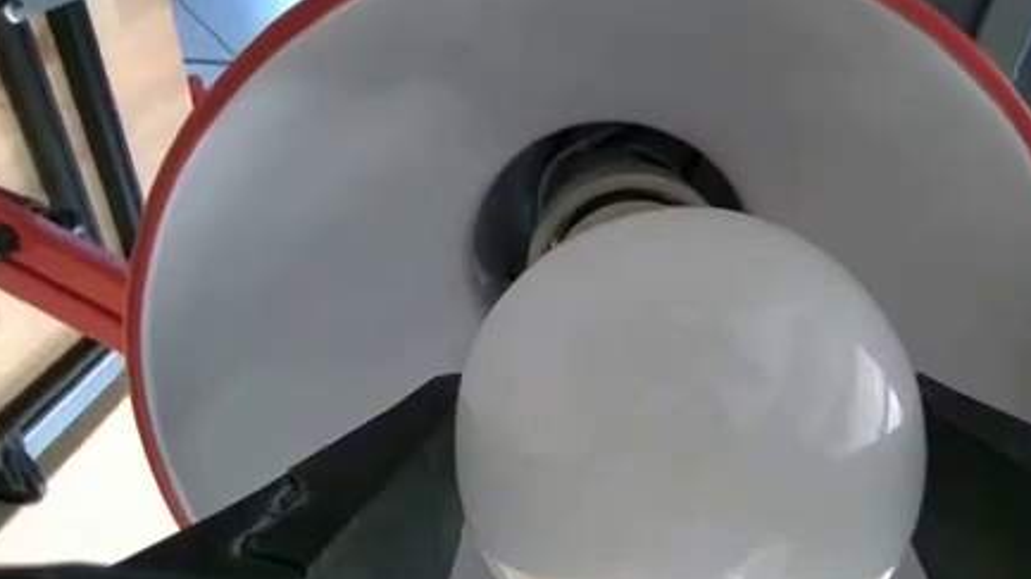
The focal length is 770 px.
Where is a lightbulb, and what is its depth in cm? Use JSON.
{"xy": [694, 413], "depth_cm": 8.3}
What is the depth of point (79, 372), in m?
0.67
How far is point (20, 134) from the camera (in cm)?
58.2
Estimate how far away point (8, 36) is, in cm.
54.3
